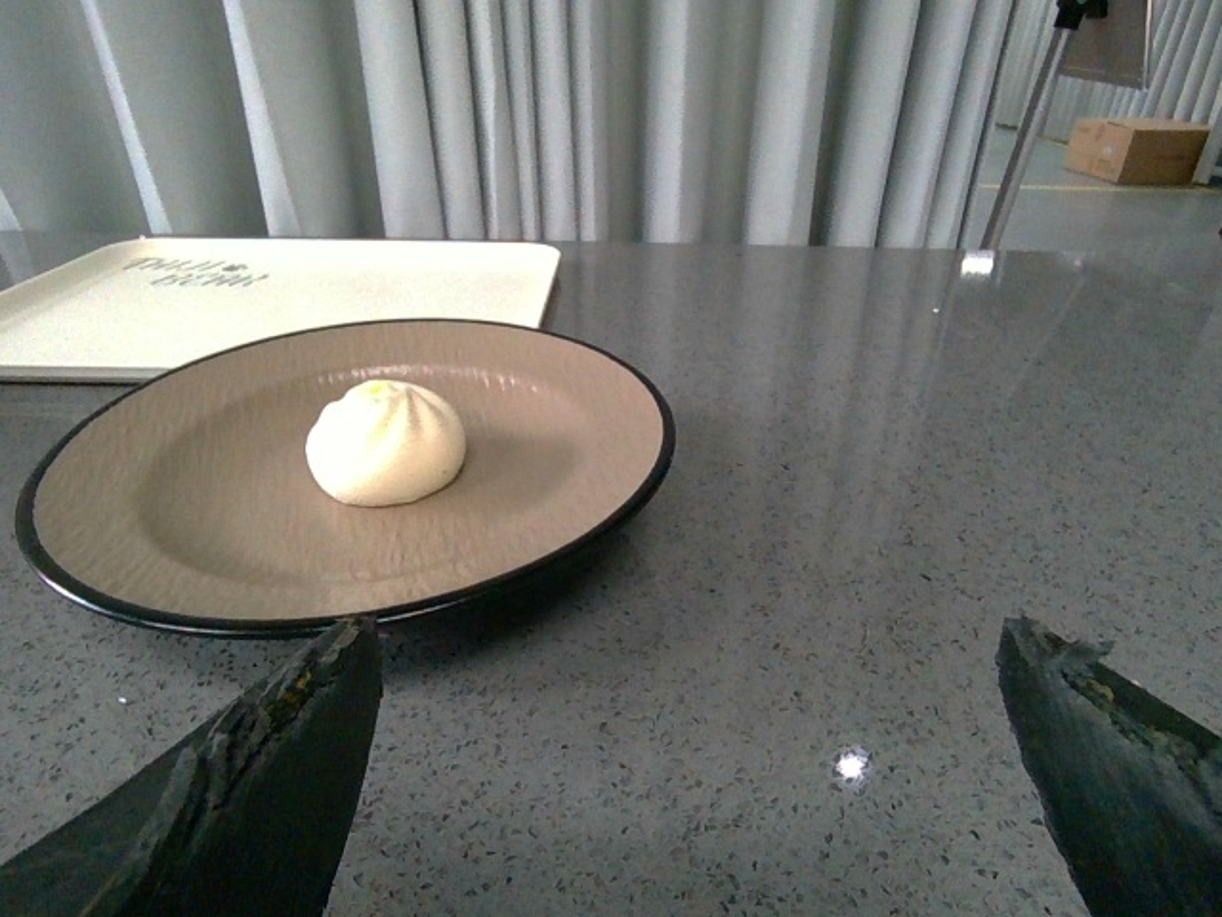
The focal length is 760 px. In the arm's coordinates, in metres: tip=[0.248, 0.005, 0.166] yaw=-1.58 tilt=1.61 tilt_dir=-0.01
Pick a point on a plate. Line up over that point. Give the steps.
Plate: at (176, 514)
Where the gripper would land: below the picture
Offset right in the picture ≈ -0.163 m
Offset up in the picture ≈ 0.146 m
Picture right, in the arm's axes = (cos(yaw), sin(yaw)) = (cos(-1.58), sin(-1.58)) = (-0.009, -1.000)
Picture up, in the arm's axes = (-sin(yaw), cos(yaw)) = (1.000, -0.009)
Move = offset right × picture right + offset up × picture up = -0.163 × (-0.009, -1.000) + 0.146 × (1.000, -0.009) = (0.147, 0.162) m
Goal = tip + move = (0.248, 0.005) + (0.147, 0.162) = (0.395, 0.167) m
Distance to move = √(0.147² + 0.162²) = 0.219 m
Lined up before the move (within 0.02 m)? 0.219 ≥ 0.02, so no
